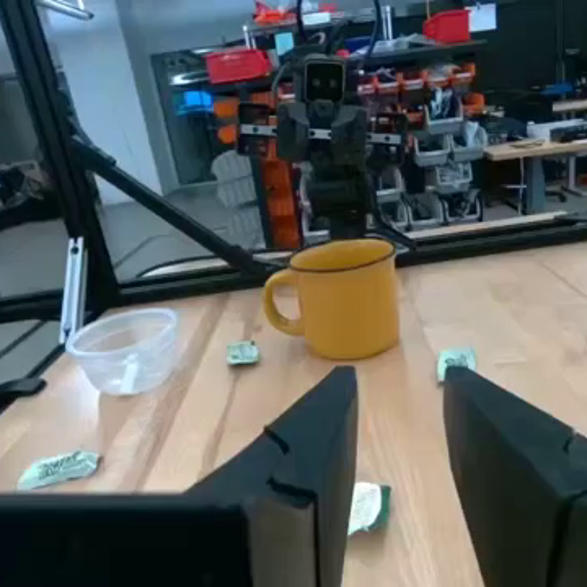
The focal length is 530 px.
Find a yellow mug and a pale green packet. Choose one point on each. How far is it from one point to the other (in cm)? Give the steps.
Yellow mug: pixel (341, 278), depth ~ 47.5 cm
Pale green packet: pixel (74, 465), depth ~ 40.1 cm
Difference in the image plane ~ 24.9 cm
Depth difference = 47.5 - 40.1 = 7.4 cm
Total distance = sqrt(difference in the image plane**2 + depth difference**2) = sqrt(24.9**2 + 7.4**2) = 26.0 cm
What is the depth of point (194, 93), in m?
4.96
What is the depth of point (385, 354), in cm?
51.2
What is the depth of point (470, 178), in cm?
224.3
